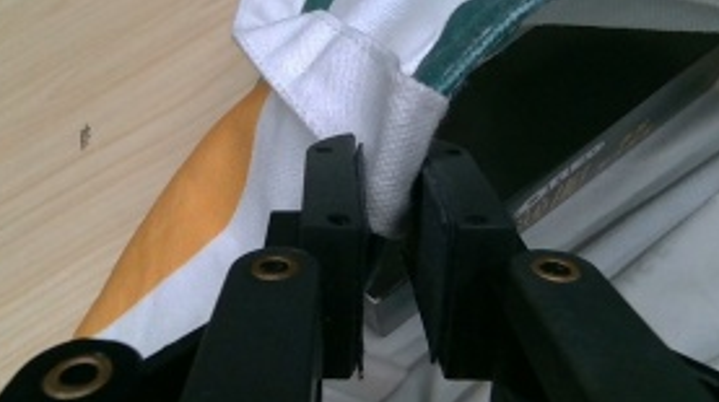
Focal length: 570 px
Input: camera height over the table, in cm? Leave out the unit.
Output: 22.4
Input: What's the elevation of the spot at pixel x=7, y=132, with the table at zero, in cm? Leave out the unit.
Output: 0.0
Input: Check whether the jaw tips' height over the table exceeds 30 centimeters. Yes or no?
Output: No.
